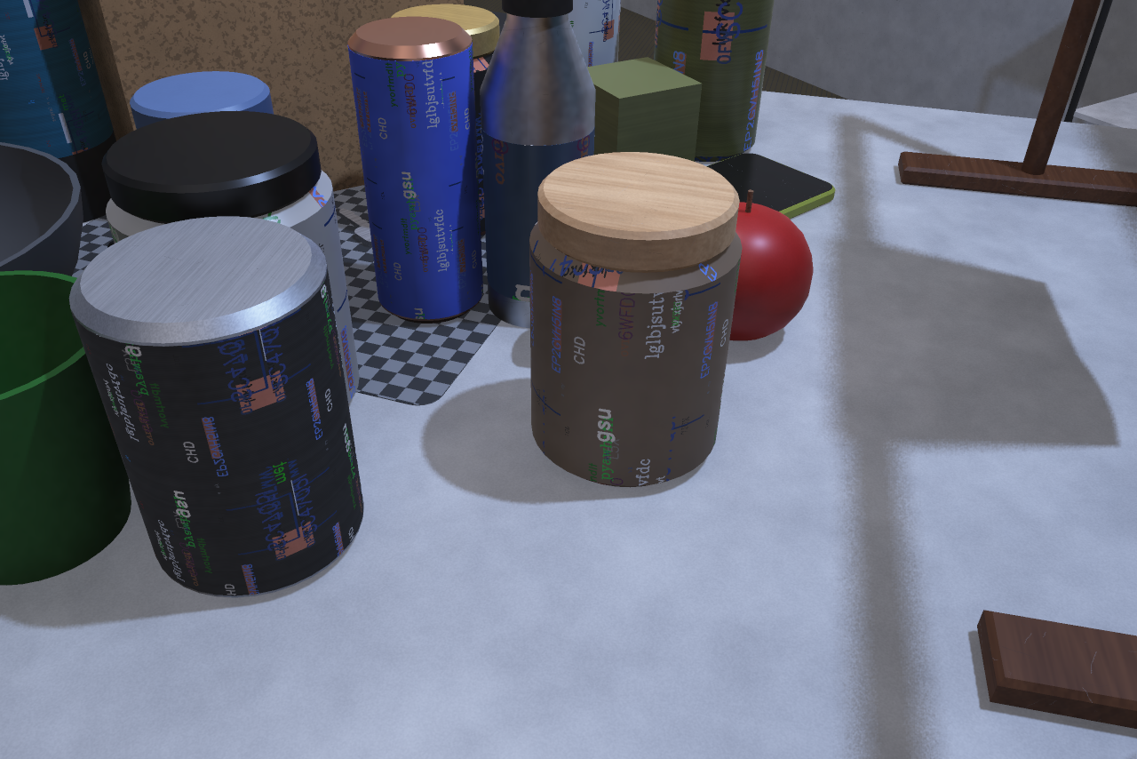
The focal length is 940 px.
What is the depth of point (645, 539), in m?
0.344
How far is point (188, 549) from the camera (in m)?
0.302
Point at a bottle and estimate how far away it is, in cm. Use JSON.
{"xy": [528, 137], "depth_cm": 40.2}
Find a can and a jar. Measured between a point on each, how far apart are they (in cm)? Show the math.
Can: at (419, 164), depth ≈ 40.9 cm
Jar: at (631, 315), depth ≈ 31.4 cm
Offset across the image ≈ 11.2 cm
Depth offset = 40.9 - 31.4 = 9.5 cm
Distance = √(offset across the image² + depth offset²) = √(11.2² + 9.5²) = 14.7 cm
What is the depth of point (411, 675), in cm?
29.4
